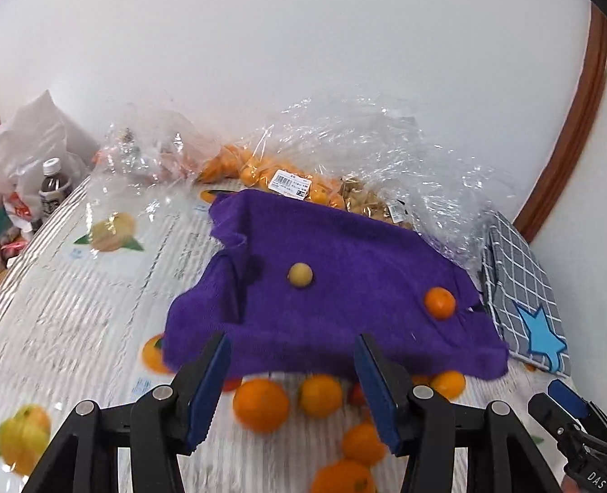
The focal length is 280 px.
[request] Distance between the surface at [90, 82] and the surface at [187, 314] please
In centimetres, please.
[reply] 53.3 centimetres
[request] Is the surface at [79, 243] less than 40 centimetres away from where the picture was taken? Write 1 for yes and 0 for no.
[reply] 1
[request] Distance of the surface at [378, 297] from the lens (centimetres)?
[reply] 31.1 centimetres
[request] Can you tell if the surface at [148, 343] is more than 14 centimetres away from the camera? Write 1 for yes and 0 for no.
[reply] 1
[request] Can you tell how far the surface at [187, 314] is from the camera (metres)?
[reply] 0.187 metres
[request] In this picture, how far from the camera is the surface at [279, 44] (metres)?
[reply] 0.377 metres
